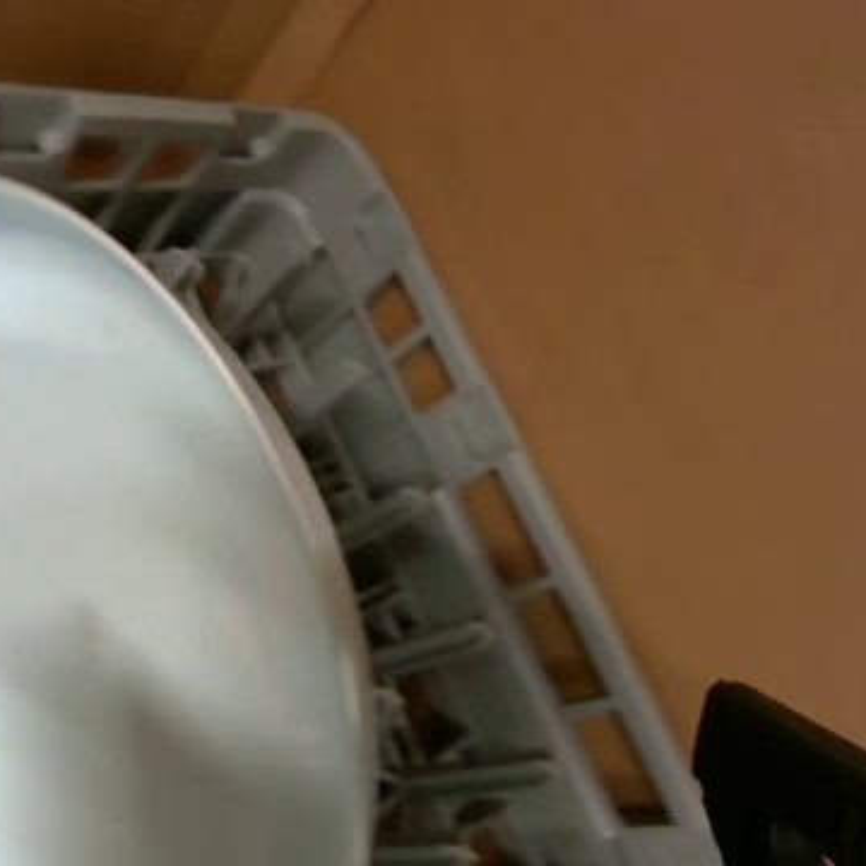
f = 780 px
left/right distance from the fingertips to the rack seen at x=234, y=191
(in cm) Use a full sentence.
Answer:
Lining my fingers up with the rack seen at x=234, y=191 takes a sideways move of 4.2 centimeters left.
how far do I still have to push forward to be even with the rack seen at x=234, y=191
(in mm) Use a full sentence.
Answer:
The forward offset of the rack seen at x=234, y=191 from the gripper's fingertips along the tool axis is 279 millimeters.
